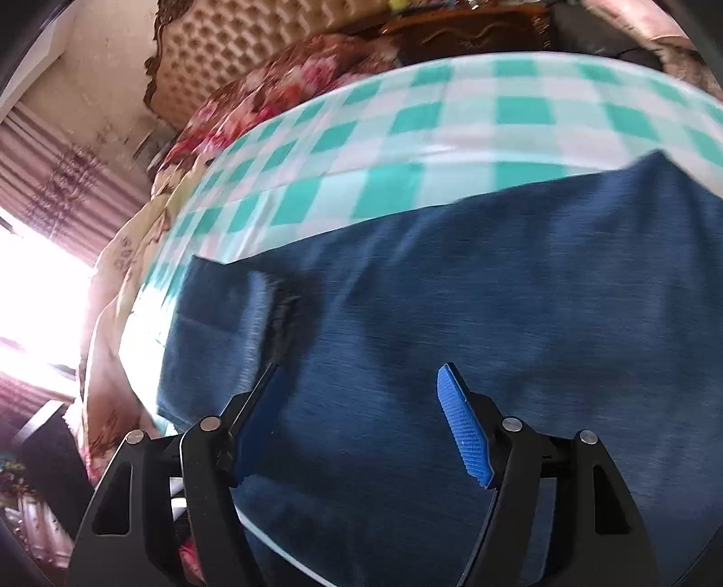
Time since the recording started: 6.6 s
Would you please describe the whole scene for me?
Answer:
A dark blue fabric item is spread over a surface covered with a green and white checked cloth, with part of it folded over on the left. Two black gripper fingers with blue pads reach in from the bottom. Behind the surface are floral fabric, a tufted headboard and a bright window with curtains.
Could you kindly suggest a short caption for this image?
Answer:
A gripper over dark blue fabric on a checked cloth.
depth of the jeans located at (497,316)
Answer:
13.2 centimetres, roughly.
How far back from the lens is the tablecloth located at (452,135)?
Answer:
Close to 21.4 centimetres.
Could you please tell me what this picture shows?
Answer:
A dark blue piece of fabric, which looks like a garment, lies on a green and white checked cloth in front of a gripper with two black and blue fingers.
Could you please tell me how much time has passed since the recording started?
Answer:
6.6 s have passed since the recording started.
